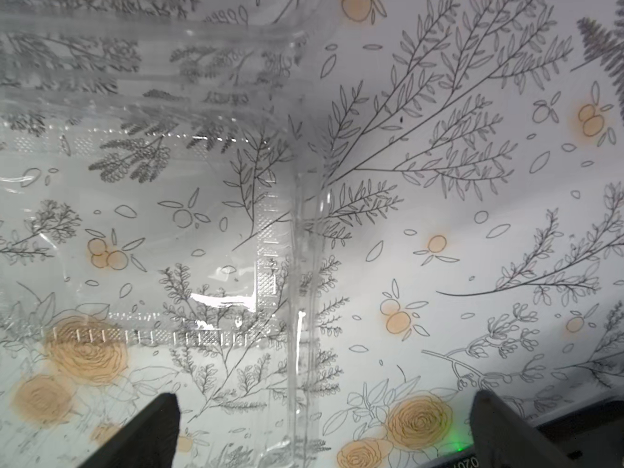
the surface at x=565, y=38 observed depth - 4.7 in.
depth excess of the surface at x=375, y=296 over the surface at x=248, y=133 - 1.0 in.
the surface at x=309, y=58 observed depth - 4.8 in.
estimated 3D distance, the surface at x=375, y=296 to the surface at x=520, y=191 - 3.2 in.
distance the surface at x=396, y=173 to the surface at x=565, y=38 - 3.2 in.
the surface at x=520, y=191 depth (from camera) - 5.5 in.
